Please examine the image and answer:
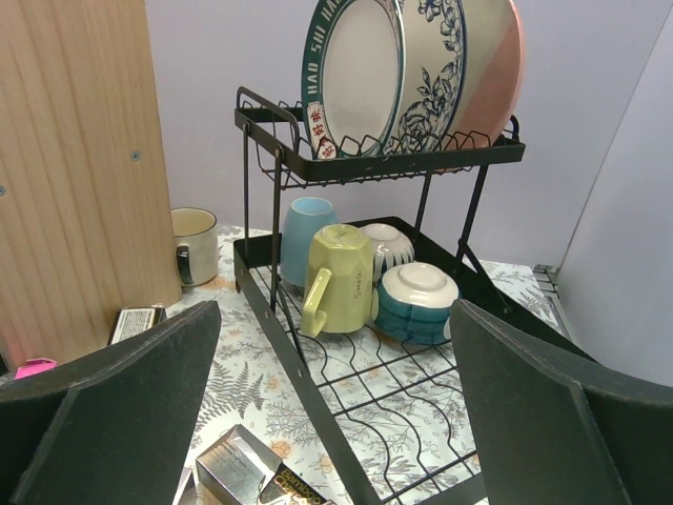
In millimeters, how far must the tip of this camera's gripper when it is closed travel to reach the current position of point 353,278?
309

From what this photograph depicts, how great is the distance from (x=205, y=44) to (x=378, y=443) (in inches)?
23.54

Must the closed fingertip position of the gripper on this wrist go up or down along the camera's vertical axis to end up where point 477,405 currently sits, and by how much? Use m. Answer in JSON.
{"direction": "down", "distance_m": 0.024}

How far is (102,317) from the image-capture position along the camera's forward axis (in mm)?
457

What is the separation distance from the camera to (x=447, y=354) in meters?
0.494

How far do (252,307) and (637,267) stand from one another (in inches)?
18.79

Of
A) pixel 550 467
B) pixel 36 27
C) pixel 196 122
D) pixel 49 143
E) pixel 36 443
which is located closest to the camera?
pixel 36 443

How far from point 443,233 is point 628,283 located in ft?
0.946

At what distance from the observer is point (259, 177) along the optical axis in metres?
0.714

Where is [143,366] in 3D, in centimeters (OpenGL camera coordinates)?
(-4.3, -2.4, -9.1)

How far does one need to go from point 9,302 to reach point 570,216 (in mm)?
750

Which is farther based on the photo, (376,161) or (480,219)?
(480,219)

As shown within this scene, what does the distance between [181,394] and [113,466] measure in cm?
3.4

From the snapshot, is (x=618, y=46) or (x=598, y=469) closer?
(x=598, y=469)

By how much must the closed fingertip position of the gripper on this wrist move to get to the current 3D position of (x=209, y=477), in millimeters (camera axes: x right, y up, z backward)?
(-98, -153, -171)

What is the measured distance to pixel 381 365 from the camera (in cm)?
46.7

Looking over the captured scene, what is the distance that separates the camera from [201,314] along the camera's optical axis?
0.130m

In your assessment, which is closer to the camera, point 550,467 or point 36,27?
point 550,467

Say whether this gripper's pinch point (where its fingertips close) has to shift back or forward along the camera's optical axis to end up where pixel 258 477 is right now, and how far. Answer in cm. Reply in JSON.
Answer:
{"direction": "forward", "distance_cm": 16.9}

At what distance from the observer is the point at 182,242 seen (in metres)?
0.530

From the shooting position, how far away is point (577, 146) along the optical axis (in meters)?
0.617

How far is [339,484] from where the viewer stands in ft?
1.176

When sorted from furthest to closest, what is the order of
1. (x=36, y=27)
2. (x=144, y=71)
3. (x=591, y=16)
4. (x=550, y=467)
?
1. (x=591, y=16)
2. (x=144, y=71)
3. (x=36, y=27)
4. (x=550, y=467)

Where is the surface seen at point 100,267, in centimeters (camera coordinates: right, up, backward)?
(-25.1, -1.1, -43.5)

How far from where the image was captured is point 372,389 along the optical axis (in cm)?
44.2

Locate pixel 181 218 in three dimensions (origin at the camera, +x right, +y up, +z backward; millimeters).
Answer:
(-225, 56, -596)

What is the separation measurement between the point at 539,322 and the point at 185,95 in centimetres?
61.0
